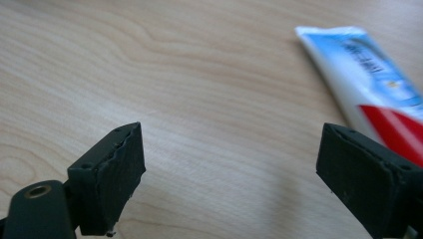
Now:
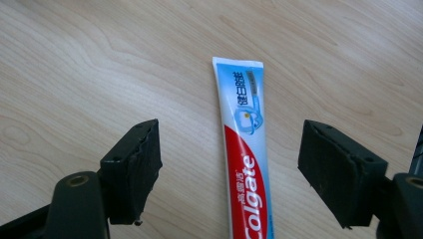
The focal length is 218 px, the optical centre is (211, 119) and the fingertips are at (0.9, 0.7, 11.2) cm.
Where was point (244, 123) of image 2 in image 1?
[396, 95]
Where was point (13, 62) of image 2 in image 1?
[22, 70]
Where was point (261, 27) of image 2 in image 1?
out of view
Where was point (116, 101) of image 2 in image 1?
[167, 101]
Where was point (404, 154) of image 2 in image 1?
out of view
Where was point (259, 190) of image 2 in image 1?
out of view
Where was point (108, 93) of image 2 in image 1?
[154, 92]
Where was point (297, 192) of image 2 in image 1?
out of view
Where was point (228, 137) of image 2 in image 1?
[374, 118]
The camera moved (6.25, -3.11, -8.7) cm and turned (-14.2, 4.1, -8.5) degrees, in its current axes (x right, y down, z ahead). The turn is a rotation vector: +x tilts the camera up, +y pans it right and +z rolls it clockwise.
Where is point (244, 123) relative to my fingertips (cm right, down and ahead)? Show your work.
Match in image 1: (396, 95)
Lens distortion: small
With the camera's turn undone = (396, 95) rotated by (14.2, -4.1, 8.5) degrees = (383, 68)
Parallax in x = 383 - 244 = 139 px
Pixels from centre = 383 - 211 = 172 px
Depth = (focal length * move right - pixels from centre * move ahead) / parallax = (218 * 6.25 - 172 * (-8.7)) / 139 = (1362.5 - (-1496.4)) / 139 = 2858.9 / 139 = 20.6 cm
Right of the camera = (x - centre x) * depth / focal length = (244 - 211) * 20.6 / 218 = 3.1 cm
Down from the camera = (y - centre y) * depth / focal length = (123 - 119) * 20.6 / 218 = 0.4 cm
Offset = (right, down, depth) - fingertips = (3.1, 0.4, 20.6) - (0.9, 0.7, 11.2) = (2.2, -0.3, 9.4) cm
Between the fingers? no
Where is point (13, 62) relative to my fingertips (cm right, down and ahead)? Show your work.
Match in image 1: (22, 70)
Lens distortion: small
With the camera's turn undone = (22, 70) rotated by (14.2, -4.1, 8.5) degrees = (-16, -33)
Parallax in y = -33 - 62 = -95 px
Pixels from centre = -33 - 119 = -152 px
Depth = (focal length * move down - pixels from centre * move ahead) / parallax = (218 * (-3.11) - (-152) * (-8.7)) / (-95) = (-677.98 - 1322.4) / (-95) = -2000.38 / (-95) = 21.1 cm
Right of the camera ~ -19.3 cm
Down from the camera ~ -5.6 cm
Offset = (right, down, depth) - fingertips = (-19.3, -5.6, 21.1) - (0.9, 0.7, 11.2) = (-20.2, -6.3, 9.9) cm
Between the fingers? no
